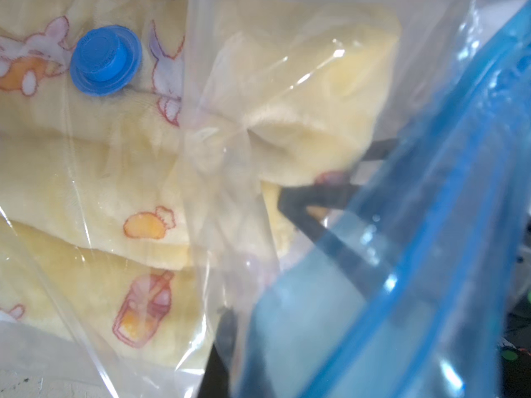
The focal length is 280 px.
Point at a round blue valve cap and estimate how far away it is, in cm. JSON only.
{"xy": [106, 56], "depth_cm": 19.7}
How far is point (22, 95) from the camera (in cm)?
20.0
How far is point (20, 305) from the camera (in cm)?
20.2
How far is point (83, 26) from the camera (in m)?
0.213
